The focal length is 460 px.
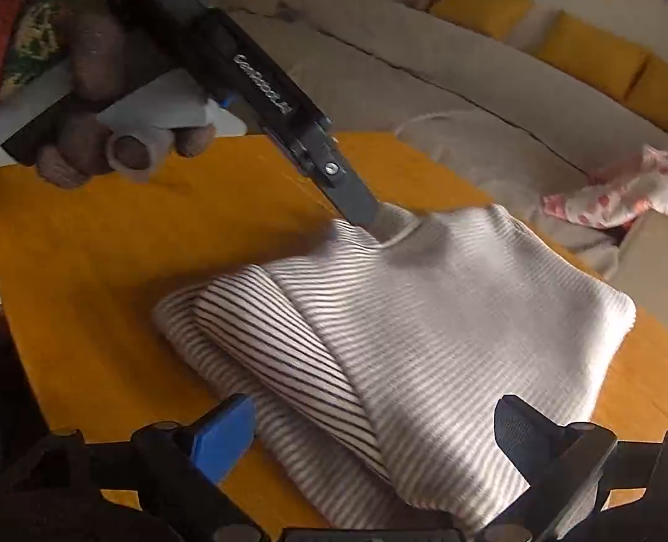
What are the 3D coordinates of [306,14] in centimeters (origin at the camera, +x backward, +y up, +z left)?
(-216.9, 135.9, 16.8)

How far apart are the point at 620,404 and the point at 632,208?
61.3 cm

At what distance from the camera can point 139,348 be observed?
21.9 cm

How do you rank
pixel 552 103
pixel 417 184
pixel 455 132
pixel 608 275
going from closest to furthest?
1. pixel 417 184
2. pixel 608 275
3. pixel 455 132
4. pixel 552 103

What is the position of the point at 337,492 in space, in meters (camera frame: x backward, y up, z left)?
(-0.178, -0.093, 0.000)

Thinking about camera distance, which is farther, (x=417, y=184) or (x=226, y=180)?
(x=417, y=184)

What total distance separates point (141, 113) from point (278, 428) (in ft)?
0.55

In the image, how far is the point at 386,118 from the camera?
119.2cm

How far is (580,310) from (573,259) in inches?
8.96

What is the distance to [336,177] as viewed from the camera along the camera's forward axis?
8.38 inches

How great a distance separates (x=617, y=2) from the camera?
132.1cm

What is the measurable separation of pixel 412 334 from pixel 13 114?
24.7cm

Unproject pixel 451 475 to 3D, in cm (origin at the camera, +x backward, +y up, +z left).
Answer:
(-17.2, -8.4, -4.7)

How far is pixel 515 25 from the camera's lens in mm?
1638

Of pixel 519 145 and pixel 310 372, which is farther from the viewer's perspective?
pixel 519 145

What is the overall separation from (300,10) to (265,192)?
7.383 ft

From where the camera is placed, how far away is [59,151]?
0.21 meters

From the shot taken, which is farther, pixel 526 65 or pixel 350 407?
pixel 526 65

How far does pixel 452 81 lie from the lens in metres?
1.72

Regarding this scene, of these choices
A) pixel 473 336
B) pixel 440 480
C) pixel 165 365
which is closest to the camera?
pixel 440 480

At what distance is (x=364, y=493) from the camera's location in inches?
7.03

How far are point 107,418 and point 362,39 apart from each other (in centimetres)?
215.3

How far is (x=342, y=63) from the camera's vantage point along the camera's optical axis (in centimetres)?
154.6
